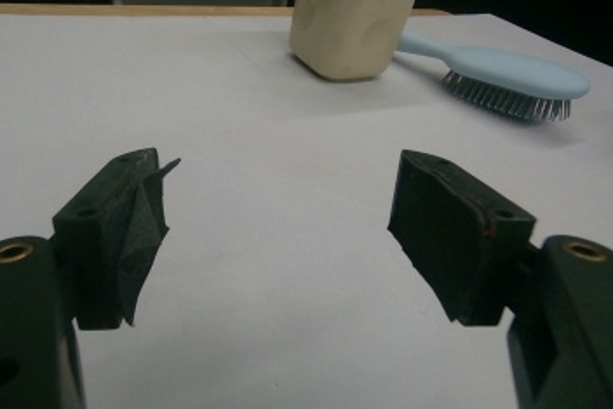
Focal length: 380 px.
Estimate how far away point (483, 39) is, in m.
0.540
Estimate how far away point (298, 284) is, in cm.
17.4
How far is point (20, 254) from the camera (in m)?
0.072
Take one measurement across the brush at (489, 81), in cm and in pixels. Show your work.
True size ≈ 5.6 cm
Endpoints: (483, 106), (498, 49)
Size in pixels = √((498 - 483)² + (106 - 49)²) = 59 px
